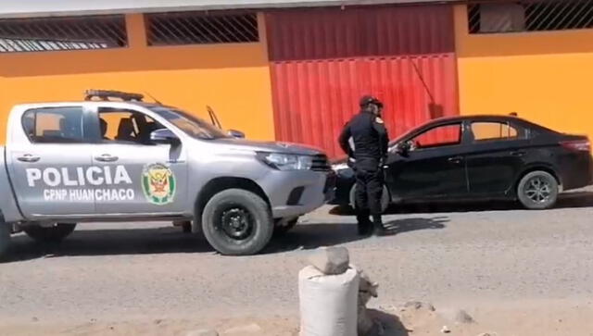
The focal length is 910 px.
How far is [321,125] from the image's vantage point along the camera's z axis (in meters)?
16.3

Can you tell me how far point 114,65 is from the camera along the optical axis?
53.0 feet

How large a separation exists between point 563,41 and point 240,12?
18.7 ft

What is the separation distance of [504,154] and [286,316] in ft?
21.6

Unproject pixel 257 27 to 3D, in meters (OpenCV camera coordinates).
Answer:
(-0.70, -2.50, 16.14)

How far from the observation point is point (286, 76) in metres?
16.2

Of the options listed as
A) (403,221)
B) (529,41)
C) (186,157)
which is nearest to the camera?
(186,157)

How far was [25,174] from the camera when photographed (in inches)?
395

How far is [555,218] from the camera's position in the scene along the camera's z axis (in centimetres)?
1184

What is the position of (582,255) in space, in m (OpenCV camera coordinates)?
(2.90, 0.88, 9.20)

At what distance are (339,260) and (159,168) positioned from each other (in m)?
4.37

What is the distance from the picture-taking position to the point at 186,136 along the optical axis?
32.7 feet

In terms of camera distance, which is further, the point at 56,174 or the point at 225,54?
the point at 225,54

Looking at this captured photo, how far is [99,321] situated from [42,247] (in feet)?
14.2

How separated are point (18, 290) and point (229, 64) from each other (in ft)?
26.4

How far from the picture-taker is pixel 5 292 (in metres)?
8.74

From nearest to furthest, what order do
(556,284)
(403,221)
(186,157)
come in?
(556,284)
(186,157)
(403,221)

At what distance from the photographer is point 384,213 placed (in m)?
13.2

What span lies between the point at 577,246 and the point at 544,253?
0.52m

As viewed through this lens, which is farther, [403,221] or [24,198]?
[403,221]

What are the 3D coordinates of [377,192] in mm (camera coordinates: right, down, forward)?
(957, 295, 10719)

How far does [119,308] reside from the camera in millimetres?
7828

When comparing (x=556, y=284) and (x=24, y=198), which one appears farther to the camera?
(x=24, y=198)
